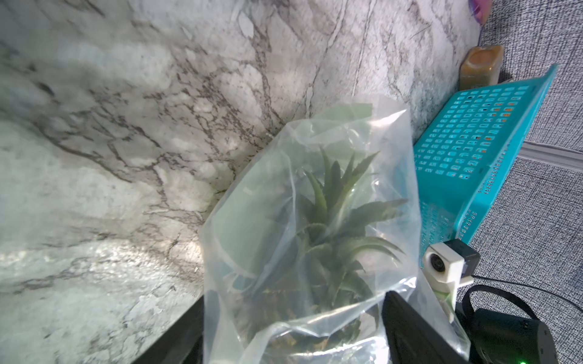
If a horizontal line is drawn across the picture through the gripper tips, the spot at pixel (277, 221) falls above it.
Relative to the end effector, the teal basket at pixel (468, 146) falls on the right.
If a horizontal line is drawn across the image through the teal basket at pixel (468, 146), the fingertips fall below it.
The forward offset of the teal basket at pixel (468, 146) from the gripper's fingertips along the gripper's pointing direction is 189 millimetres.
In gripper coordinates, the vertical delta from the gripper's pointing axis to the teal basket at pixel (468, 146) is 14 millimetres up.
